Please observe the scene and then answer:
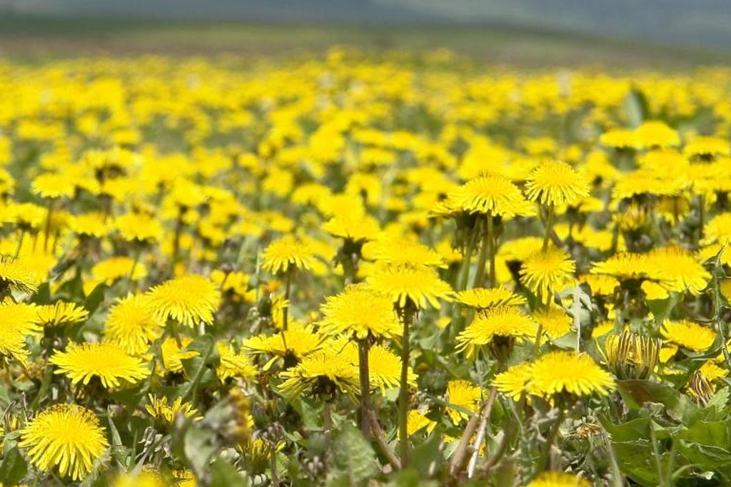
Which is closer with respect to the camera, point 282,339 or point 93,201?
point 282,339

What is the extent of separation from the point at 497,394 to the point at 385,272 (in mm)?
476

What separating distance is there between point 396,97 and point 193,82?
4.29 m

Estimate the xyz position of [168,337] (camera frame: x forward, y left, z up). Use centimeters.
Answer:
(339, 60, -29)

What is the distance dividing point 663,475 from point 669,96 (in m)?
8.60

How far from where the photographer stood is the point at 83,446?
8.20ft

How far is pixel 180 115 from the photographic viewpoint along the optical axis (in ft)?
38.5

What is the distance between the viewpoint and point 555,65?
122 ft

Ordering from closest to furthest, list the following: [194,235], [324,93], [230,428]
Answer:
[230,428], [194,235], [324,93]

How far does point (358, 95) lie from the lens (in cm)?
1167

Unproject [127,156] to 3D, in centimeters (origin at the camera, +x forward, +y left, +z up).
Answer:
(517, 110, 40)

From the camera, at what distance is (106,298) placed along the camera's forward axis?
14.1ft

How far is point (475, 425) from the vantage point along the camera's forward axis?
8.53ft

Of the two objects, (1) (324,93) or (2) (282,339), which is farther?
(1) (324,93)

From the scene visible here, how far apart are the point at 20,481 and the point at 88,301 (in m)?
1.29

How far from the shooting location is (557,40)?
74.7 metres

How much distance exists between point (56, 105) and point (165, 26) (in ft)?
214

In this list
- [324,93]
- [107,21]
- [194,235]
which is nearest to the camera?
[194,235]

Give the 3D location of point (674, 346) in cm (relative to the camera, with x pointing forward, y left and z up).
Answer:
(336, -92, -31)

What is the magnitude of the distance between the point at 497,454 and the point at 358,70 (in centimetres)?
1319

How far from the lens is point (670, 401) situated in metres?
2.90

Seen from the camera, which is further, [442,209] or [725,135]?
[725,135]

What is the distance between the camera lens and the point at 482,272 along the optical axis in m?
3.85
